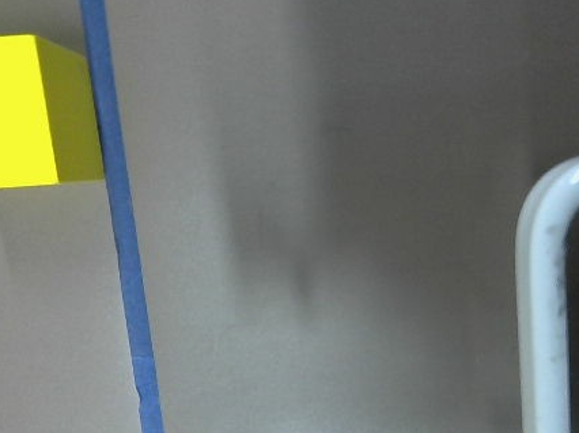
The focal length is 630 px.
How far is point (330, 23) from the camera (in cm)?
26.4
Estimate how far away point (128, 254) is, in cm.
27.9
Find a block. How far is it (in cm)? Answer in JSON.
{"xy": [6, 99], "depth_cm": 21.7}
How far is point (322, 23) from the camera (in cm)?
26.4
